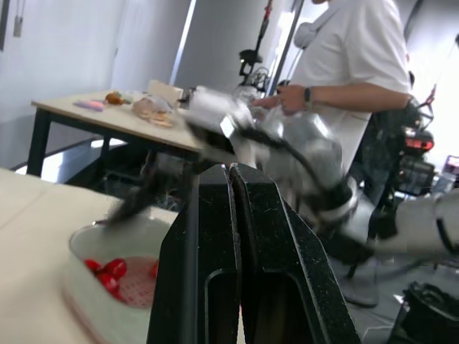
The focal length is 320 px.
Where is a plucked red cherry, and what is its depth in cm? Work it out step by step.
Pixel: (109, 279)
Opposite edges: (100, 273), (118, 291)
Span in the image = √((118 − 100)² + (291 − 273)²) = 25 px
Physical span ≈ 3.0 cm
Depth = focal length × physical span ÷ span in the image = 320 × 3.0 ÷ 25 = 38.4 cm
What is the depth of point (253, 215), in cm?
6.7
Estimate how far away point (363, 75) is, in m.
0.918
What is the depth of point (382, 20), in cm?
89.8
